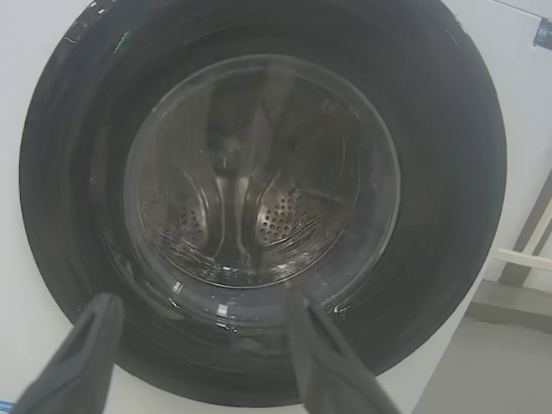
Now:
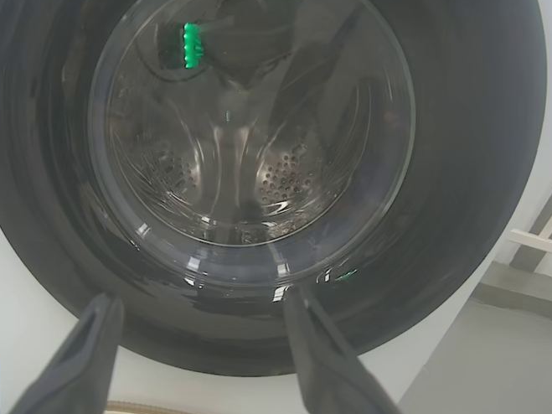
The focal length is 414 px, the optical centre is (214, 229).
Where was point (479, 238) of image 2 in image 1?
[463, 269]
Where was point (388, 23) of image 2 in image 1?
[370, 98]
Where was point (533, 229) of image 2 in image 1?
[516, 246]
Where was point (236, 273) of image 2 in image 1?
[247, 312]
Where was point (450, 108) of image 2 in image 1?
[427, 163]
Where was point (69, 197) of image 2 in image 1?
[105, 255]
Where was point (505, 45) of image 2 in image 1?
[468, 113]
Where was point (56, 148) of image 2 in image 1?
[94, 214]
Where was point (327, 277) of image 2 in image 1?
[335, 309]
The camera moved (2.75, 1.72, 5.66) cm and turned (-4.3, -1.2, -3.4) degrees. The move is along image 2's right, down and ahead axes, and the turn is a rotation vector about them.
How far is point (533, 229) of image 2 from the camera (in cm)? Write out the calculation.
Match in image 1: (516, 246)
Lens distortion: too large to triangulate
Depth ≈ 130.4 cm
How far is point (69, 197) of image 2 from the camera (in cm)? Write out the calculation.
Match in image 1: (105, 255)
Lens distortion: small
Without the rotation = (105, 255) rotated by (4.3, 1.2, 3.4) degrees = (114, 218)
Disparity in x = 114 - 69 = 45 px
Pixels from centre = 114 - 214 = -100 px
Depth = (focal length × move right - pixels from centre × move ahead) / disparity = (414 × 2.75 - (-100) × 5.66) / 45 = (1138.5 - (-566)) / 45 = 1704.5 / 45 = 37.9 cm
